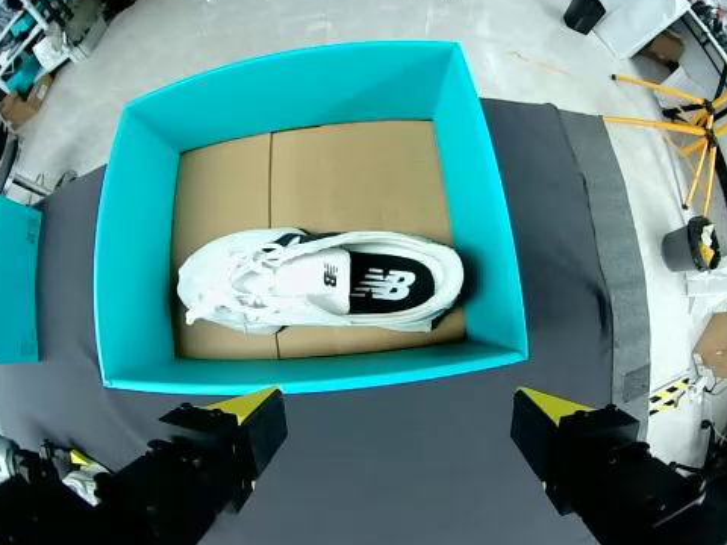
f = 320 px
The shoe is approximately 7.3 cm in width.
